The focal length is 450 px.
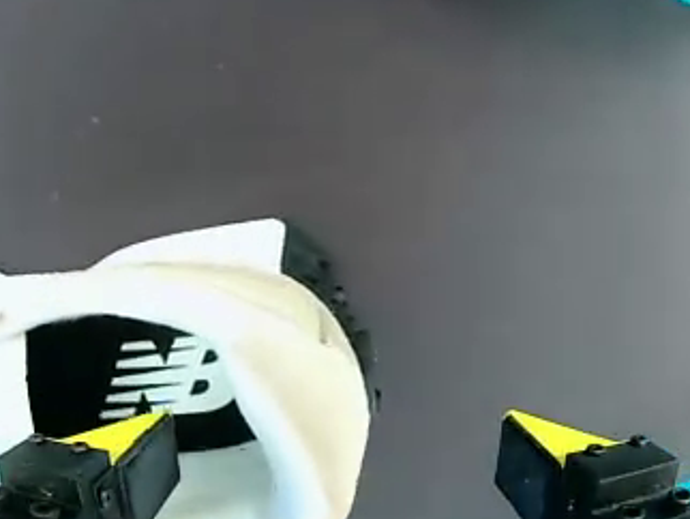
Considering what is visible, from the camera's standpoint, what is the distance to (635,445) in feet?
0.247

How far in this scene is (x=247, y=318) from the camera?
100mm

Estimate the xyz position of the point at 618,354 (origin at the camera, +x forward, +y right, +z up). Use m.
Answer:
(0.242, 0.171, -0.060)

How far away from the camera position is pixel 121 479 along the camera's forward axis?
0.074 metres

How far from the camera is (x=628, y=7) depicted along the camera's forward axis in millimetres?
216

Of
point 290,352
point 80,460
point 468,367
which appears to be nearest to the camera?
point 80,460

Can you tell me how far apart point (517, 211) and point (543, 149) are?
37mm

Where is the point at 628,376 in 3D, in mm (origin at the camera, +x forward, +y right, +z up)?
(247, 186, -77)

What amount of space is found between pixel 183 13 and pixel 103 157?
0.071m

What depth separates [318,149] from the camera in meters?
0.187

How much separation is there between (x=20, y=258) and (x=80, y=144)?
5.8 cm

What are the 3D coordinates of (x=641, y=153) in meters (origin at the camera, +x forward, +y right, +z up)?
(0.229, 0.183, 0.065)

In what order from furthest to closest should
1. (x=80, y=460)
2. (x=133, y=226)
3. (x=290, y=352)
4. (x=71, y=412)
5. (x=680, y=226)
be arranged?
(x=680, y=226)
(x=133, y=226)
(x=71, y=412)
(x=290, y=352)
(x=80, y=460)

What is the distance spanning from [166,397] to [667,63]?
0.346m

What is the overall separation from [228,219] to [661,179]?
0.850 ft

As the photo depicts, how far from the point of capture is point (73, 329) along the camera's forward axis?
13.2cm

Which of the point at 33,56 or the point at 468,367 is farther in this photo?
the point at 468,367

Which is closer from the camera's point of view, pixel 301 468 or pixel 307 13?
pixel 301 468

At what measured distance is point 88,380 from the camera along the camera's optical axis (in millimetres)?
136

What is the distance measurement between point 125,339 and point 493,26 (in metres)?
0.217

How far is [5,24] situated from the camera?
0.146 m

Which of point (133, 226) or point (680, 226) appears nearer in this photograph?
point (133, 226)

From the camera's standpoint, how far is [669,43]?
8.97 inches
